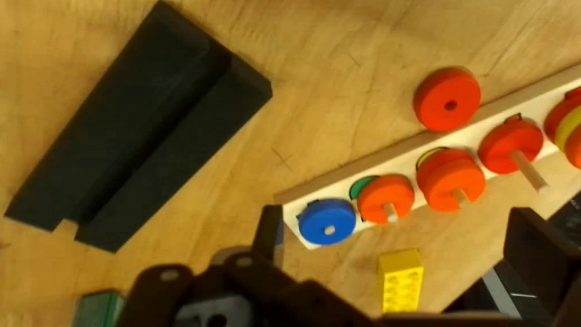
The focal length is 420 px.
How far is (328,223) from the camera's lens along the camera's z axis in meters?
0.27

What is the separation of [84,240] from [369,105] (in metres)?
0.19

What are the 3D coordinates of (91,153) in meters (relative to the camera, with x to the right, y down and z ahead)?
(-0.100, -0.005, 0.218)

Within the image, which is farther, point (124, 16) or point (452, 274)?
point (452, 274)

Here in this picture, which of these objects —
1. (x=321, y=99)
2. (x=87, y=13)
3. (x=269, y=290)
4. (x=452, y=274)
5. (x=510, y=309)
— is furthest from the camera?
(x=510, y=309)

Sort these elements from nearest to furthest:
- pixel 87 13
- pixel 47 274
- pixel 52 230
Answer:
pixel 87 13 < pixel 52 230 < pixel 47 274

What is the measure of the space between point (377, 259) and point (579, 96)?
7.29 inches

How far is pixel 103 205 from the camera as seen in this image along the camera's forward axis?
0.25 m

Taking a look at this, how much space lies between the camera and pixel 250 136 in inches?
9.46

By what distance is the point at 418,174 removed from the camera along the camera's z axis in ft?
0.86

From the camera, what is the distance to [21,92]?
0.21 metres

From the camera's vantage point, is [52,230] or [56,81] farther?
[52,230]

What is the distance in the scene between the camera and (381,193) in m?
0.26

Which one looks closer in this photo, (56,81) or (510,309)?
(56,81)

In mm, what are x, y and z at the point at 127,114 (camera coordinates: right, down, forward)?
(-78, -23, 206)

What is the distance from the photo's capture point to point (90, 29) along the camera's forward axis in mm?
191

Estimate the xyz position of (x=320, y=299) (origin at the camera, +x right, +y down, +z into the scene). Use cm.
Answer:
(0.7, 3.0, 9.1)

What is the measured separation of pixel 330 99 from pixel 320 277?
0.18 metres

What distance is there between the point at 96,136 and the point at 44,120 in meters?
0.03

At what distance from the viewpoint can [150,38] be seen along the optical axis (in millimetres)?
184

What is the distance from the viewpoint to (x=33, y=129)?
222 millimetres

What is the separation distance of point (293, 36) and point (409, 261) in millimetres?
209

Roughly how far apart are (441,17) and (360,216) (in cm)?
13.5
